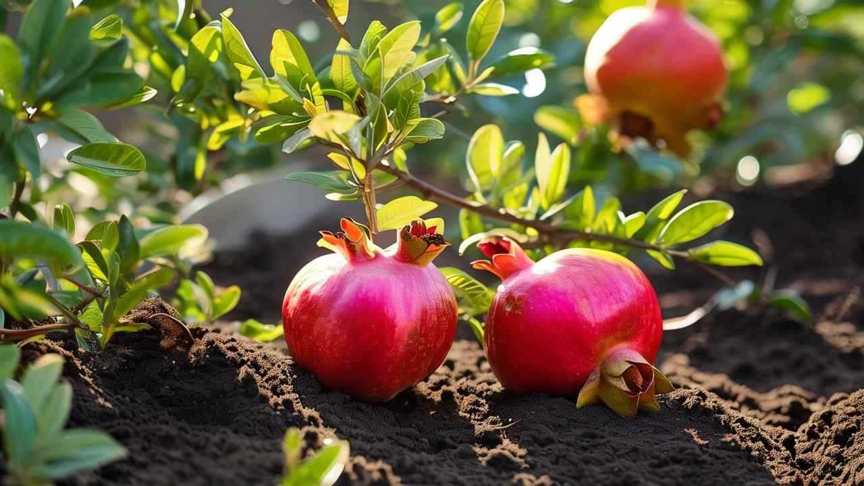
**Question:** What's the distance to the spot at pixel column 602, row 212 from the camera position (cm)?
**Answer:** 71.8 centimeters

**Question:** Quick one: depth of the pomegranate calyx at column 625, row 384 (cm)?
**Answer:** 61.5 centimeters

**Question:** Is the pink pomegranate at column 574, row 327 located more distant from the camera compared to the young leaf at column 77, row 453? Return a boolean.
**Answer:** true

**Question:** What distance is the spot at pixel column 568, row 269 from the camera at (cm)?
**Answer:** 62.9 centimeters

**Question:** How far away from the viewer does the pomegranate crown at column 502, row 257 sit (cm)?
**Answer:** 64.9 centimeters

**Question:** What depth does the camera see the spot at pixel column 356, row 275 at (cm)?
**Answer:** 60.3 centimeters

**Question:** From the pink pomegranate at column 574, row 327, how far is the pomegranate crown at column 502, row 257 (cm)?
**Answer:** 5.6 centimeters

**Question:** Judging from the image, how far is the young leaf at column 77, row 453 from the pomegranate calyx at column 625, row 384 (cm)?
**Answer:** 25.7 centimeters

